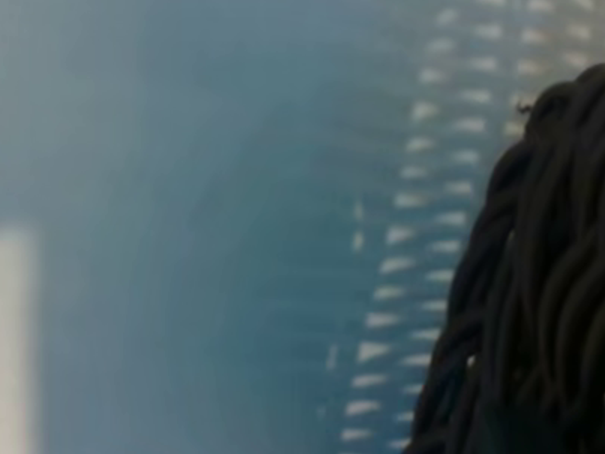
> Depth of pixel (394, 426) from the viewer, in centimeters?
I'd estimate 15.7 centimeters.
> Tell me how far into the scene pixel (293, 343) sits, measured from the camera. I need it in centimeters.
It's about 14.1 centimeters away.
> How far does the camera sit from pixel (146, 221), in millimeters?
The camera is 122 millimeters from pixel (146, 221).
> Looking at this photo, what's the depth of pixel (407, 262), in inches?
I'd estimate 5.9 inches.
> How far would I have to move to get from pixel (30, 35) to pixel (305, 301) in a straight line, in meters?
Around 0.064 meters.
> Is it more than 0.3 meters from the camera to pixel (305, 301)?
Nope
